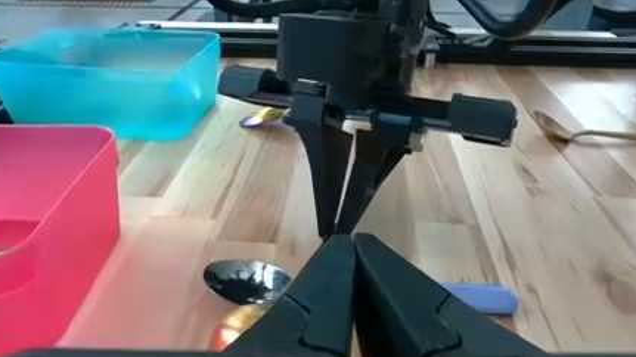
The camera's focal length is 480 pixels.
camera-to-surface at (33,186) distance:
31 cm.
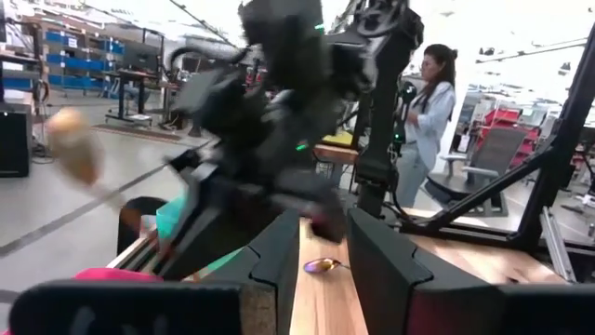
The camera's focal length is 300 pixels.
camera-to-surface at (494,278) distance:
53 cm.
